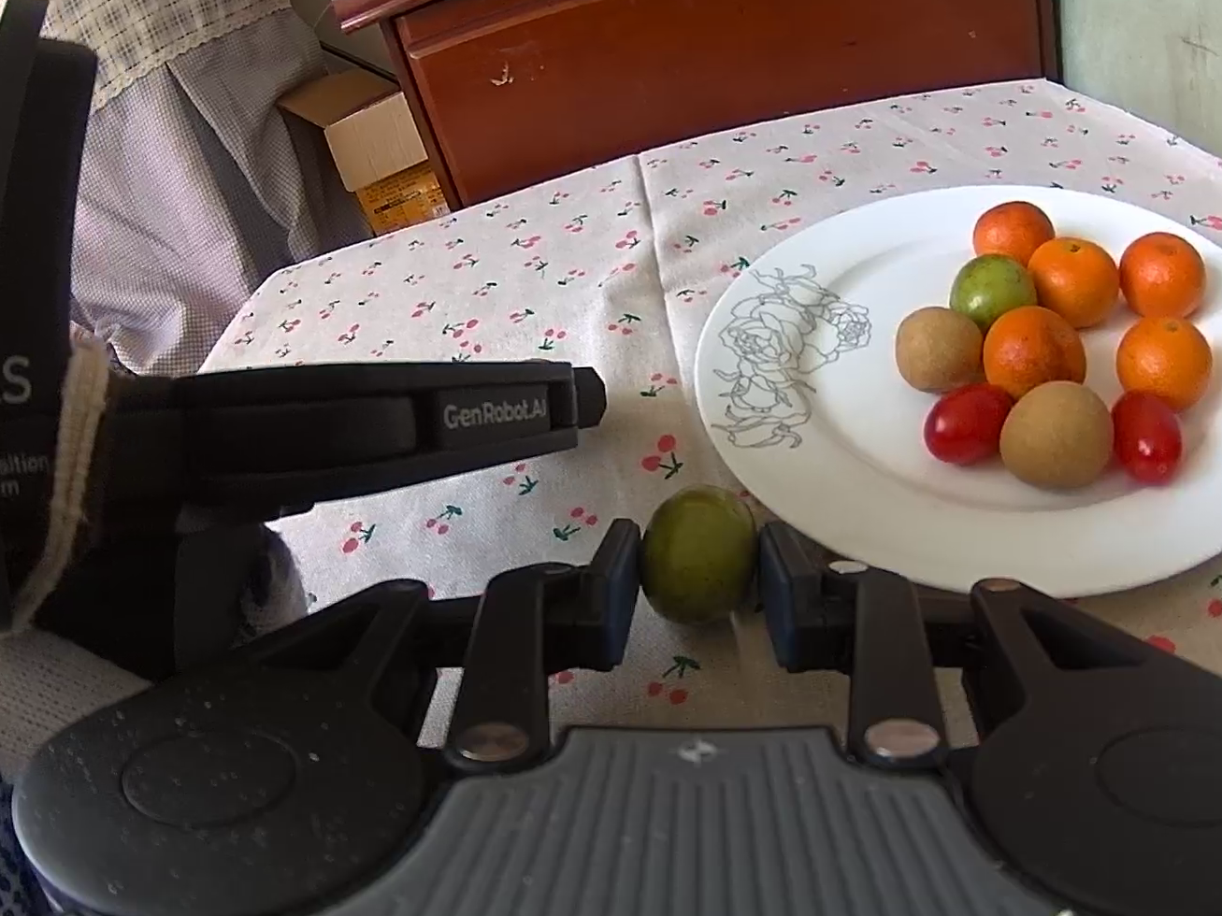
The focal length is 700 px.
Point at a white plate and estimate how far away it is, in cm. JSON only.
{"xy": [806, 405], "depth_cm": 20.8}
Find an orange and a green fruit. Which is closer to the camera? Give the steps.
Orange: pixel (1164, 358), depth ≈ 16.1 cm
Green fruit: pixel (702, 531), depth ≈ 13.2 cm
Compare the depths: 13.2 < 16.1
Closer to the camera: green fruit
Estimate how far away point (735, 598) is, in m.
0.132
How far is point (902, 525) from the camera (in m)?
0.160
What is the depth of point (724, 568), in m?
0.130
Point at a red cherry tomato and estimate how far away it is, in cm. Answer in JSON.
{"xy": [962, 430], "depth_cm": 17.2}
